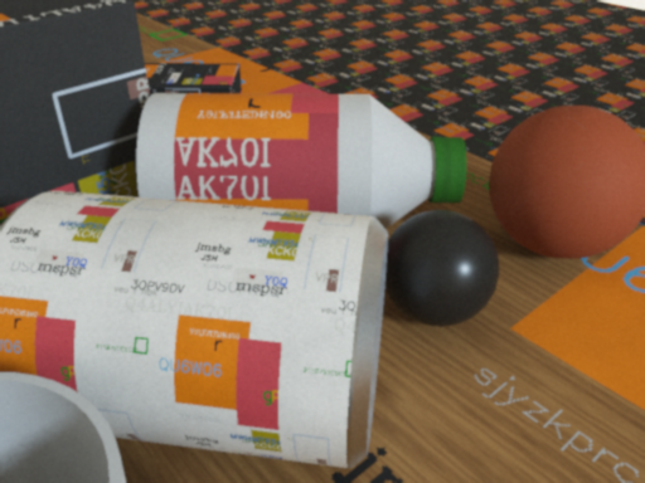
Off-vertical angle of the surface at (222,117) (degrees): 67 deg
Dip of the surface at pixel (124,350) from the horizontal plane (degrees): 60 deg
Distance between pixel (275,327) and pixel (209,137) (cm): 12.2 centimeters
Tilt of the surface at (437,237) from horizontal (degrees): 24 deg
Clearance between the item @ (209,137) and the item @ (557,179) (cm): 1.2 centimeters
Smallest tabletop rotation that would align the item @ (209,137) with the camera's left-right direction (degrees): 1 deg
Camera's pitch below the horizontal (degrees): 35 deg
